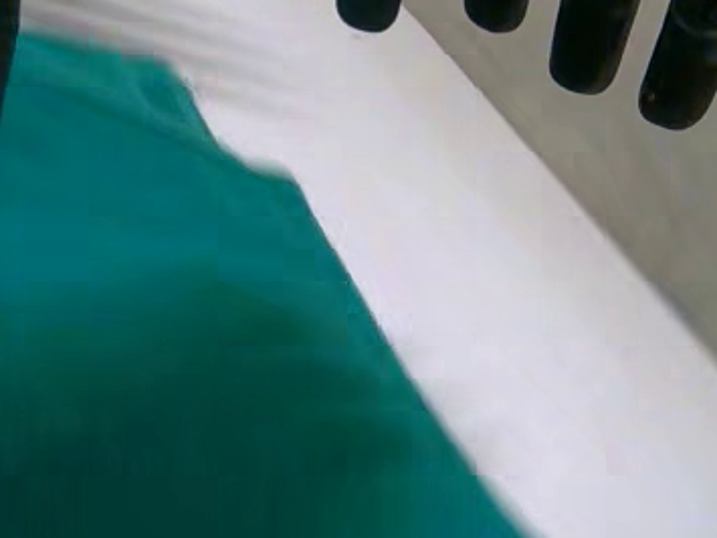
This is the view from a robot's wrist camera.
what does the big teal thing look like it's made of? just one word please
fabric
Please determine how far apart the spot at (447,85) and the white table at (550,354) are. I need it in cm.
approximately 31.5 cm
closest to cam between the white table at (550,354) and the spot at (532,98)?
the white table at (550,354)
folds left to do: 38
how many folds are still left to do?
there are 38 folds left to do.
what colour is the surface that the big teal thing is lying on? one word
white
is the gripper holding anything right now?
no, it doesn't look like it's holding anything.
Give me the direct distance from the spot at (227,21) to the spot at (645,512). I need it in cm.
approximately 35.2 cm
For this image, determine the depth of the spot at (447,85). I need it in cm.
approximately 67.0 cm
